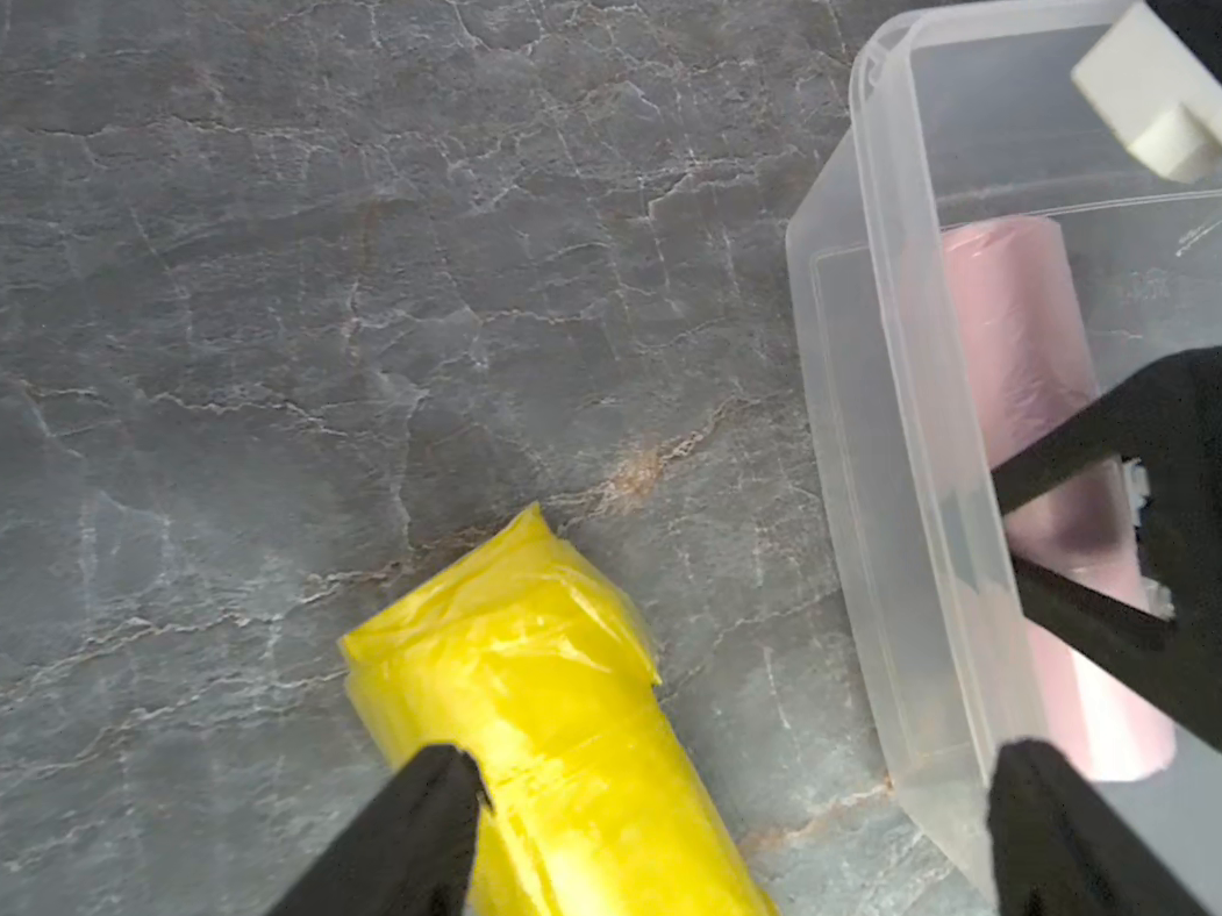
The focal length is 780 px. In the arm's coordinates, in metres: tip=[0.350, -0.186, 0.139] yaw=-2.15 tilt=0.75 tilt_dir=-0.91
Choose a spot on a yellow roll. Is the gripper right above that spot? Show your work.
Yellow roll: at (599, 803)
Where the gripper would land: (612, 676)
Offset right in the image ≈ -0.002 m
Offset up in the image ≈ -0.022 m
Image right, in the arm's axes = (cos(yaw), sin(yaw)) = (cos(-2.15), sin(-2.15)) = (-0.547, -0.837)
Image up, in the arm's axes = (-sin(yaw), cos(yaw)) = (0.837, -0.547)
Move = offset right × image right + offset up × image up = -0.002 × (-0.547, -0.837) + (-0.022) × (0.837, -0.547) = (-0.017, 0.014) m
New position = tip + move = (0.350, -0.186) + (-0.017, 0.014) = (0.333, -0.172) m
Distance to move = √((-0.017)² + 0.014²) = 0.022 m
Lined up (within 0.02 m)? 0.022 ≥ 0.02, so no
